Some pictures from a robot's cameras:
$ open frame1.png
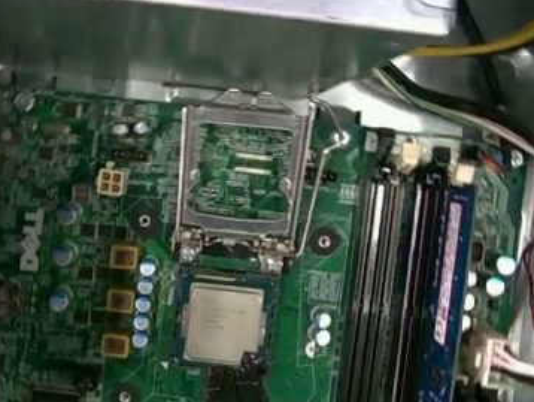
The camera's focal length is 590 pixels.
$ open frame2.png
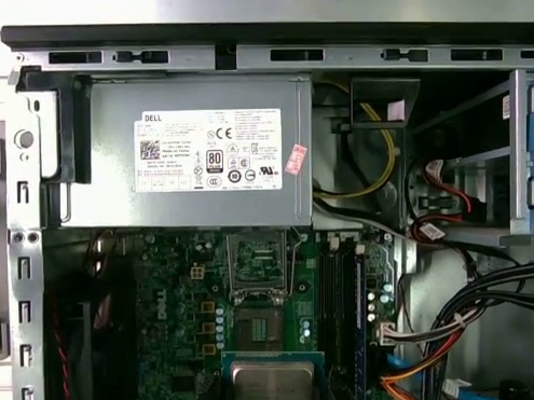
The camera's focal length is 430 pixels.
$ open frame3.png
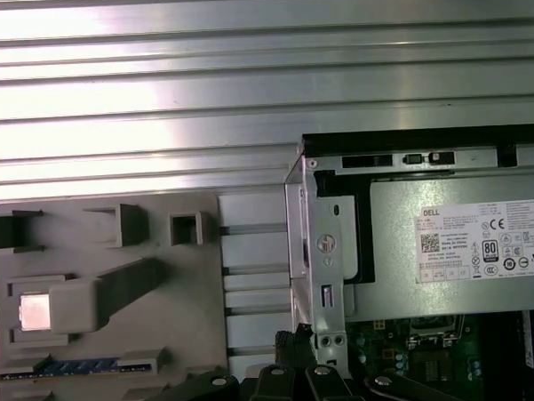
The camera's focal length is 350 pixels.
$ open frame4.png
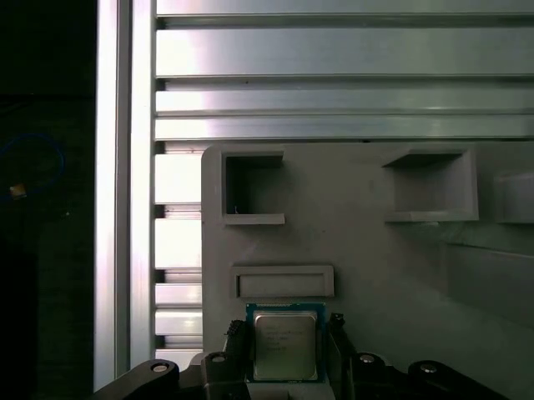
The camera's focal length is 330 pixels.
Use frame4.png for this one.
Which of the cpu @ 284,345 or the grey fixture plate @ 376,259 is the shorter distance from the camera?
It's the cpu.

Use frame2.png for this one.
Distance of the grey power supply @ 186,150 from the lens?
22.6 centimetres, roughly.

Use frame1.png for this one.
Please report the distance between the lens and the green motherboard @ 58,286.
I'd say 24.3 centimetres.

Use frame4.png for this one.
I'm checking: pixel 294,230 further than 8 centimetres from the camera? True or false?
true

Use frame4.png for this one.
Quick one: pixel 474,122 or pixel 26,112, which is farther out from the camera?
That would be pixel 26,112.

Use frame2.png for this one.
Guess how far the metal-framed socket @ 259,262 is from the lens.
It's roughly 36.7 centimetres from the lens.

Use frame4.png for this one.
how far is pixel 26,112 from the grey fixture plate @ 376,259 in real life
Roughly 127.1 centimetres.

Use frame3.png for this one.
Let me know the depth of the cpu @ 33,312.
Around 32.5 centimetres.

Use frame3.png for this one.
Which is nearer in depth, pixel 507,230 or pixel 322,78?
Pixel 507,230 is nearer.

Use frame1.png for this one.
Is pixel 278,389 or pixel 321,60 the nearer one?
Should be pixel 321,60.

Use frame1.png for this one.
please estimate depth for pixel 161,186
That's 24.4 centimetres.

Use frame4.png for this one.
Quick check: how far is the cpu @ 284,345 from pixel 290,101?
Looks like 14.2 centimetres.

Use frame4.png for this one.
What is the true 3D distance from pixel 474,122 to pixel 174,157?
Approximately 18.9 centimetres.

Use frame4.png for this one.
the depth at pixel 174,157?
Somewhere near 20.6 centimetres.

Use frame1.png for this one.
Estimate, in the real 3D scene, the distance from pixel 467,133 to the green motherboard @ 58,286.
Roughly 18.3 centimetres in a straight line.

